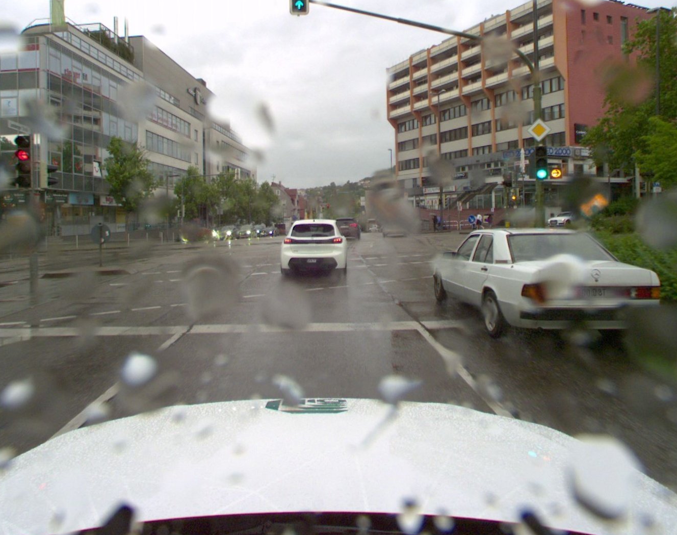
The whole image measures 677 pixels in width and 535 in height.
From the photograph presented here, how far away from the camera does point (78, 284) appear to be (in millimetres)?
11041

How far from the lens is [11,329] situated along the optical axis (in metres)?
6.77

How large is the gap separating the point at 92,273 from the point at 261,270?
460 cm

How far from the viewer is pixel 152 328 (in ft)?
22.3

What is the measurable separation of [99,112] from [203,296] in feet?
140

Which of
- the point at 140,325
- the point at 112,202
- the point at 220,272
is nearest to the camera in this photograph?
the point at 140,325

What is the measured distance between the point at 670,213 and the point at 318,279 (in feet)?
23.2

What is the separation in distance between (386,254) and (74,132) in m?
34.2

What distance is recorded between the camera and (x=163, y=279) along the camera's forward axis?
12222mm

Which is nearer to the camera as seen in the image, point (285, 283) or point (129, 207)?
point (285, 283)

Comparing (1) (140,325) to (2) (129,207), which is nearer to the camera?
(1) (140,325)

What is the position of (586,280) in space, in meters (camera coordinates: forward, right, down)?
(5.44, 2.56, 0.11)

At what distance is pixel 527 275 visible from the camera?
5.55 metres

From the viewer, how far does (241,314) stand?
7.85 meters

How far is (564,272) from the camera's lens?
17.8ft

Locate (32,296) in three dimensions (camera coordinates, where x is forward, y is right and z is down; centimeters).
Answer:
(972, -625, 58)

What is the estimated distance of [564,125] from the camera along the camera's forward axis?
2606 inches

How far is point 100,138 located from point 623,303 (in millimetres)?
48182

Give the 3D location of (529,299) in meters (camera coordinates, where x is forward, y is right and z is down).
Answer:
(5.55, 2.02, 0.31)

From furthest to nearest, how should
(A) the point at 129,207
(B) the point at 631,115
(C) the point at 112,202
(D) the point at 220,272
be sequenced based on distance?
(C) the point at 112,202 → (A) the point at 129,207 → (B) the point at 631,115 → (D) the point at 220,272

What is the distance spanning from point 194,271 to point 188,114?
6164cm

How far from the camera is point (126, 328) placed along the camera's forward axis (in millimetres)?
6925

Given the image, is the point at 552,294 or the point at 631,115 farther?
the point at 631,115
